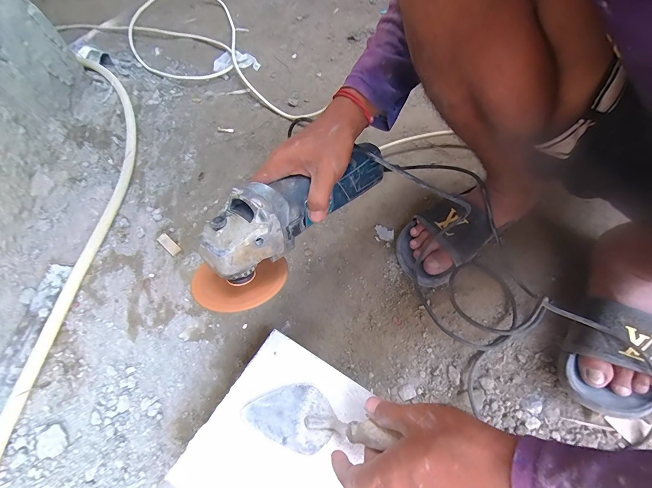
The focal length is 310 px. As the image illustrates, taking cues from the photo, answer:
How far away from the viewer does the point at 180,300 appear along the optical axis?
20.40 inches

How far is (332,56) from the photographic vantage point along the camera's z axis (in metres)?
0.857

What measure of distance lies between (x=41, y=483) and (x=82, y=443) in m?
0.056

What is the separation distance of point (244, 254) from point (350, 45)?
0.810 metres

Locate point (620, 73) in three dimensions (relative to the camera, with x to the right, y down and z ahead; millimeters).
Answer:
(246, -141, 255)

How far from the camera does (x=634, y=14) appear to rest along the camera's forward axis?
0.152 meters

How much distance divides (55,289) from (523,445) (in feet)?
2.240

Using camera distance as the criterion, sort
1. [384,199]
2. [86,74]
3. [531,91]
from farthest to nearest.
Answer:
[86,74]
[384,199]
[531,91]

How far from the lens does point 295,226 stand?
1.055 feet

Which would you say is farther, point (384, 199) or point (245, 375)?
point (384, 199)

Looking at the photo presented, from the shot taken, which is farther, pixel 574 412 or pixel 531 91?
pixel 574 412

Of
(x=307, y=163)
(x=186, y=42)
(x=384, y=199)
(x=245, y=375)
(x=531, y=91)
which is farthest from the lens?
(x=186, y=42)

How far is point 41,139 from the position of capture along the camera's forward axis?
2.085ft

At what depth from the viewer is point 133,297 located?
528 millimetres

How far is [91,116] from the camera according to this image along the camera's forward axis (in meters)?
0.726

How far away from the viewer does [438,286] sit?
18.43 inches

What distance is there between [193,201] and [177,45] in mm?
610

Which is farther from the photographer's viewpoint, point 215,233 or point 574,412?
point 574,412

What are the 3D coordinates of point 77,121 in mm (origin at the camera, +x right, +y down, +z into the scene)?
(-537, -264, 701)

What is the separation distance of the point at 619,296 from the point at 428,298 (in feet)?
0.768

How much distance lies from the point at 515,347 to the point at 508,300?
6.8 cm

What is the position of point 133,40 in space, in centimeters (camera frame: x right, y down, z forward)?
(-56.8, -60.1, 96.1)

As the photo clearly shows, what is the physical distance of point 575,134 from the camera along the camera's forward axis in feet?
0.964
